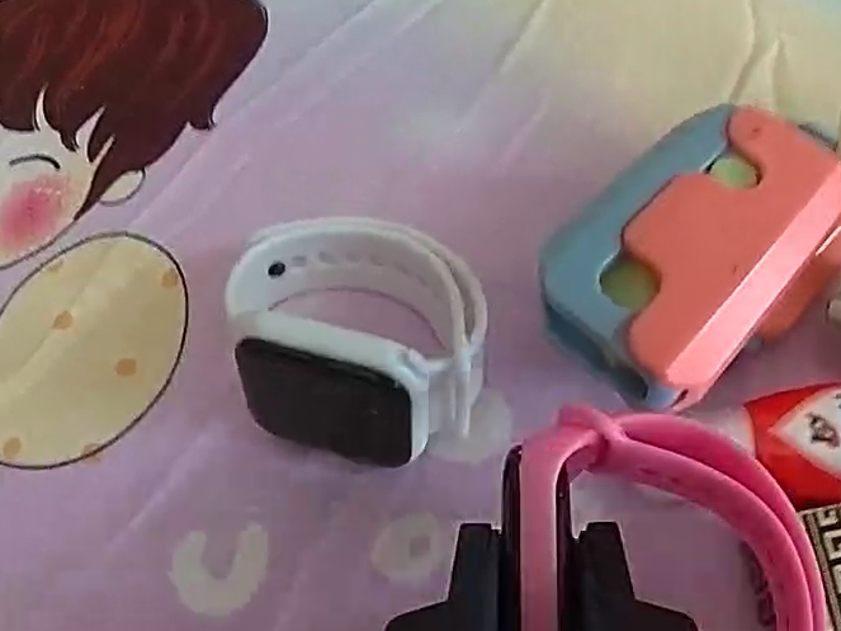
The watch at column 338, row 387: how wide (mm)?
49 millimetres
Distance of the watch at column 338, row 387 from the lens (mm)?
142 millimetres
